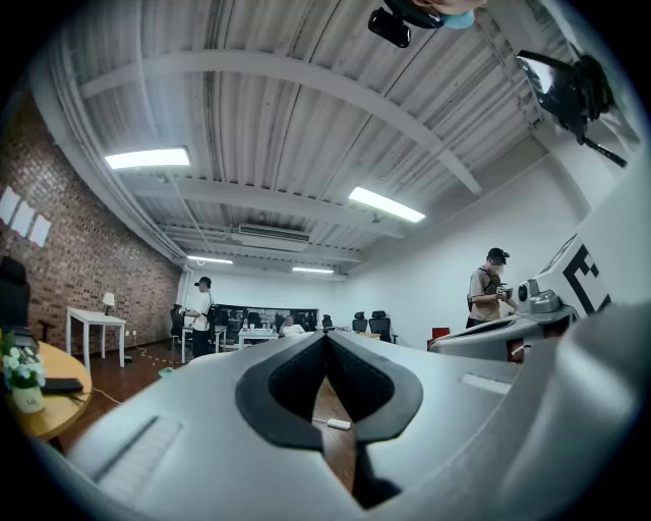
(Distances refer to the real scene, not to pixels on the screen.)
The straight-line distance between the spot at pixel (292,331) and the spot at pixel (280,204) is two hundred seventy-three centimetres.
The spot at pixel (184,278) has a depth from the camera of three hundred eighty-seven centimetres.
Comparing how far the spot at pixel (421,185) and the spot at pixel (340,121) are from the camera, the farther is the spot at pixel (421,185).
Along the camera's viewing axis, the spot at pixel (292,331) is three hundred twenty-nine centimetres out.
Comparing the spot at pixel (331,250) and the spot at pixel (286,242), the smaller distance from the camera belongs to the spot at pixel (286,242).
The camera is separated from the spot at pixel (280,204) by two hundred eighteen centimetres.
